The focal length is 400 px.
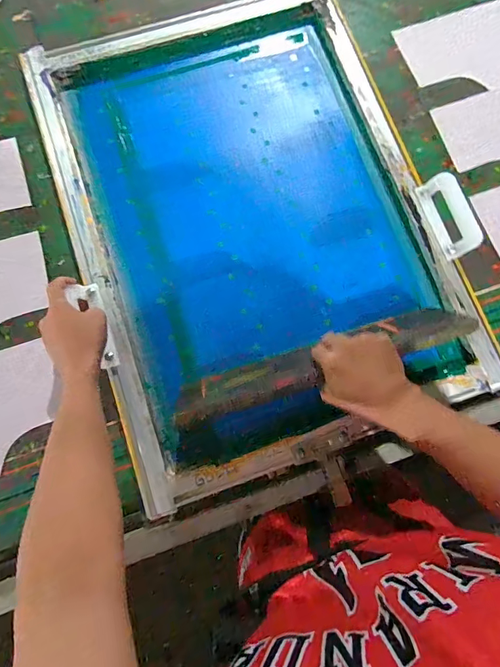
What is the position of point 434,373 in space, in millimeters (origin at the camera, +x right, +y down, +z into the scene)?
(262, 55, 563)

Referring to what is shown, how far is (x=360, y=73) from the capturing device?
24.92 inches

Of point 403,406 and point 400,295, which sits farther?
point 400,295

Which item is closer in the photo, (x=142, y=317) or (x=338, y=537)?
(x=338, y=537)

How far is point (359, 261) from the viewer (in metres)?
0.610

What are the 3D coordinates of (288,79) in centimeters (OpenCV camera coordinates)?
(6.7, -43.8, 66.8)

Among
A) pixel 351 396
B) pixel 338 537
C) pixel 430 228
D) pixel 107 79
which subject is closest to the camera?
pixel 351 396

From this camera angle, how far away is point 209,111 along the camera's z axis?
0.669m

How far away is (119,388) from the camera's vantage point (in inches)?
22.20

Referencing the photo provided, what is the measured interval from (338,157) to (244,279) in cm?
25.8

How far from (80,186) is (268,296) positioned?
1.101 ft

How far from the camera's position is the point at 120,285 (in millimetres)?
602

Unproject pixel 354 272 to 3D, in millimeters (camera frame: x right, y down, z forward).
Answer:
(162, -96, 608)

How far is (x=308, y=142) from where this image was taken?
65.1 cm

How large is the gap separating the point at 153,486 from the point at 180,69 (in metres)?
0.674

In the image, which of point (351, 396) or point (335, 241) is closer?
point (351, 396)

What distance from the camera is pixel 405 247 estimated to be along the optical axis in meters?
0.604

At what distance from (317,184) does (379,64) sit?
25.7 cm

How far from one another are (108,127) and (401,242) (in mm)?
509

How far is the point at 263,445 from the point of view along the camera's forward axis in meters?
0.563

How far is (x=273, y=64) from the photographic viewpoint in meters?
0.674

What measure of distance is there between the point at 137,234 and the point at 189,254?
0.087m

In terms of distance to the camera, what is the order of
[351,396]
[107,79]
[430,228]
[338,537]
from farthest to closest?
[107,79], [430,228], [338,537], [351,396]
